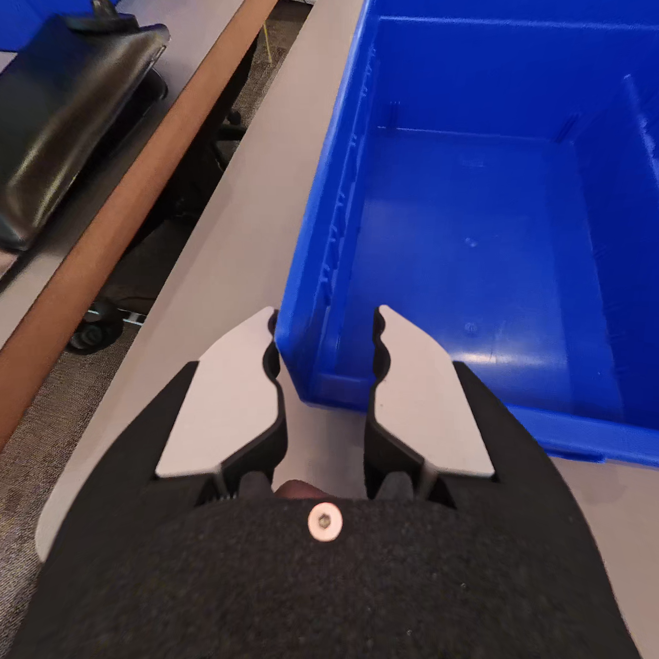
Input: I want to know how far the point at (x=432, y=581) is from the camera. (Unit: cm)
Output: 4.2 cm.
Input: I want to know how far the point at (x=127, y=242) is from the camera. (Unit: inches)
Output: 8.4 in.
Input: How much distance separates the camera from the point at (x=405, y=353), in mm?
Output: 95 mm.
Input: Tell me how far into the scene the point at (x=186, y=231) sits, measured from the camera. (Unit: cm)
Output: 25.7 cm.
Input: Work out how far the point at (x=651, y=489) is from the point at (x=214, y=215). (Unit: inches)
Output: 14.1 in.
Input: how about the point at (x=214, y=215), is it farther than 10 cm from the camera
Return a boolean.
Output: True
